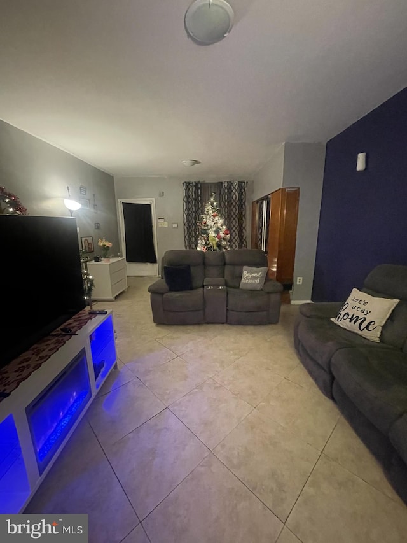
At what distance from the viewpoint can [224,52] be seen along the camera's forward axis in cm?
140

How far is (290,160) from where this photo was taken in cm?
302

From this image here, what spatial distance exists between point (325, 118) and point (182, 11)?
194 centimetres

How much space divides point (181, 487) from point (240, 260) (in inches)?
103

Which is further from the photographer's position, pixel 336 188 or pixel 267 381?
pixel 336 188

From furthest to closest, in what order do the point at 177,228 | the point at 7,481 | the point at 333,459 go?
the point at 177,228, the point at 333,459, the point at 7,481

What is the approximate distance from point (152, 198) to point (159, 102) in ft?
10.5

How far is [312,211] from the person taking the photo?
3.15 metres

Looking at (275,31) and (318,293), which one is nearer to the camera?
(275,31)

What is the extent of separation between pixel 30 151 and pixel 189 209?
121 inches

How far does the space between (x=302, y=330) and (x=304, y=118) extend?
7.56 ft

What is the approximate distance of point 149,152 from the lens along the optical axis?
11.0 ft

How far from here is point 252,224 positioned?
512 centimetres

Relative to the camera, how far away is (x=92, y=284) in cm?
312

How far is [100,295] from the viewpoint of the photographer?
12.1ft

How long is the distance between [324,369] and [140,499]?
1.40 metres

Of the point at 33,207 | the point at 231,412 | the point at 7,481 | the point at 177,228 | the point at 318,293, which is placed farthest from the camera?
the point at 177,228

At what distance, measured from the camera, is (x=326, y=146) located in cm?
299

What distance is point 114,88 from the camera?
1.76 metres

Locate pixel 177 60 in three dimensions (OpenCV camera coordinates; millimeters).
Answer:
(-184, -1503, 1473)

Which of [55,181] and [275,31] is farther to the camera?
[55,181]

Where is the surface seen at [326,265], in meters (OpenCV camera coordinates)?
(1.80, -0.08, 3.02)

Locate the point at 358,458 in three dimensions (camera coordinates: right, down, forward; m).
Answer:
(0.89, 1.07, 1.18)
